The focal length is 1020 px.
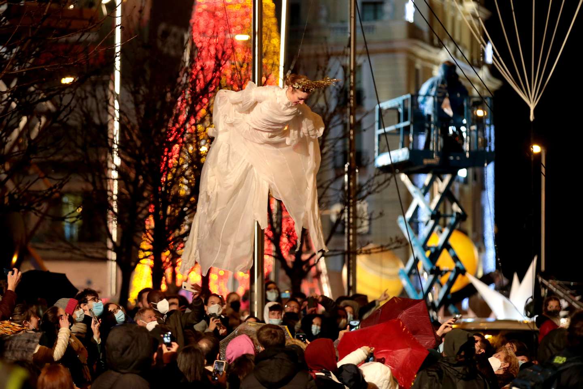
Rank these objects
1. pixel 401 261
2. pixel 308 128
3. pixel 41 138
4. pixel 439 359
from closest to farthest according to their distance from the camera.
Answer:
pixel 439 359 → pixel 308 128 → pixel 41 138 → pixel 401 261

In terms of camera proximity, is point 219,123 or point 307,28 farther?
point 307,28

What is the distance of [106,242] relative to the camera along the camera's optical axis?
2736 centimetres

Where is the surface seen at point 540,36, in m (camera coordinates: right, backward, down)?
(6.06, -24.80, -3.84)

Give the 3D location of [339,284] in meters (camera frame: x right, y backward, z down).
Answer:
(1.80, -37.91, 3.33)

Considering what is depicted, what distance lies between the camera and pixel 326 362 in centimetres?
806

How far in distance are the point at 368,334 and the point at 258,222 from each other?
1.79 metres

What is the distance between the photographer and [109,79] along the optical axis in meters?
22.7

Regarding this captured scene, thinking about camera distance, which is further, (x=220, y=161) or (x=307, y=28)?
(x=307, y=28)

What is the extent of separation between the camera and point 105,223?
2064 centimetres

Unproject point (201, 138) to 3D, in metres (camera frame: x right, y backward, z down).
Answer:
(-1.72, -19.44, -1.06)

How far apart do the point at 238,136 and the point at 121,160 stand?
11391mm

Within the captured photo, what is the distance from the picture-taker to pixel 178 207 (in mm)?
19344

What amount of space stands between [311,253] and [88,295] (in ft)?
61.5

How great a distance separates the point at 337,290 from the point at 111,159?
1759cm

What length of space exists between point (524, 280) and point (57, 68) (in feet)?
46.2

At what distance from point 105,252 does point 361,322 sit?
20.2 metres

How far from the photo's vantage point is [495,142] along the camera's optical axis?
111 feet

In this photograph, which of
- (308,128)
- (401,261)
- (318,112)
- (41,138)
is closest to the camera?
(308,128)

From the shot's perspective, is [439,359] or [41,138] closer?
[439,359]

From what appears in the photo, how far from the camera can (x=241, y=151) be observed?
33.7 ft

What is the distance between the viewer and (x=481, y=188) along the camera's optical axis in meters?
42.2

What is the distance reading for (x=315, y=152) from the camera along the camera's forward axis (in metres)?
10.5
